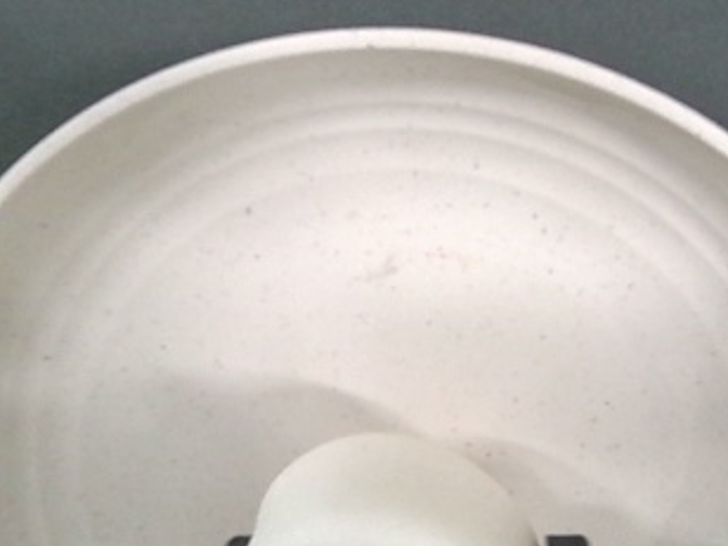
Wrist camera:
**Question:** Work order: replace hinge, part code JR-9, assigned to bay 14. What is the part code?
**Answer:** The part code is JR-9.

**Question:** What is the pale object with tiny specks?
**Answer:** It looks like a plate or shallow bowl.

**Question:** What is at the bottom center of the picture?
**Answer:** It is a smooth, off-white, rounded object, probably part of the gripper.

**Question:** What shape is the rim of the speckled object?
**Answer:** The rim is curved and looks round.

**Question:** From the camera's point of view, is the round cream plate at (412, 291) or pixel (715, 161) farther away?
**Answer:** round cream plate at (412, 291)

